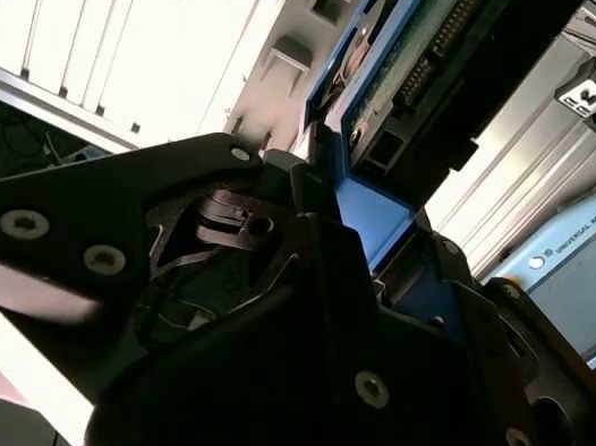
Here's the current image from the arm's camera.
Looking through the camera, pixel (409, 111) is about 5 in away.
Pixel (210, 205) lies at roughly 4 in from the camera.
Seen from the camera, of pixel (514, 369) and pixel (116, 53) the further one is pixel (116, 53).
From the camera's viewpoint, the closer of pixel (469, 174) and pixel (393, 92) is pixel (393, 92).
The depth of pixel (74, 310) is 3 in.
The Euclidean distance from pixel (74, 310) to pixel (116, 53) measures 17 in.
